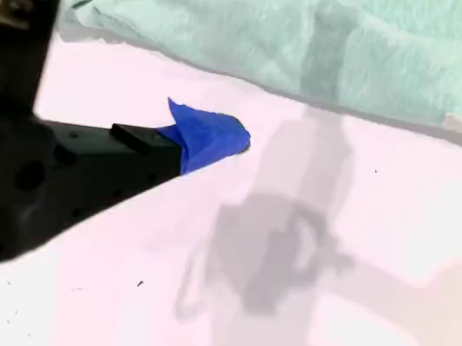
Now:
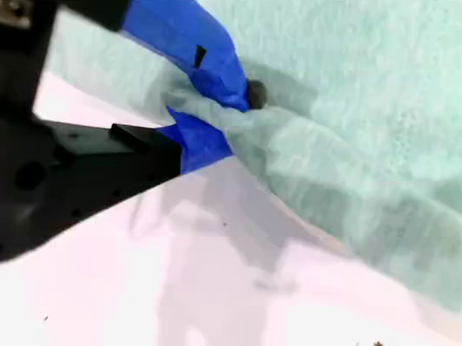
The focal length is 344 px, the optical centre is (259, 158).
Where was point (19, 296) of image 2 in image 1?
[96, 284]
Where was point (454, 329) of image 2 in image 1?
out of view
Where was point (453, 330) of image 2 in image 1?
out of view
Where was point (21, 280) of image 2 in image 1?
[99, 267]
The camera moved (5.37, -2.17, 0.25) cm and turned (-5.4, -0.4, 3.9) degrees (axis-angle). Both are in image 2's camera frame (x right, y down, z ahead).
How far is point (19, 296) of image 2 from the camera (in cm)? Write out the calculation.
Same point in image 1: (96, 284)
Lens distortion: small
With the camera's turn undone = (96, 284) rotated by (5.4, 0.4, -3.9) degrees = (111, 258)
Shift in x = 111 - 19 = 92 px
Pixels from centre = 111 - 259 = -148 px
Depth = (focal length · move right - pixels from centre · move ahead) / shift = (344 · 5.37 - (-148) · 0.25) / 92 = (1847.28 - (-37)) / 92 = 1884.28 / 92 = 20.5 cm
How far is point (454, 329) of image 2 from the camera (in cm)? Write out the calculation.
Same point in image 1: out of view, so can't triangulate
Depth ≈ 6.7 cm
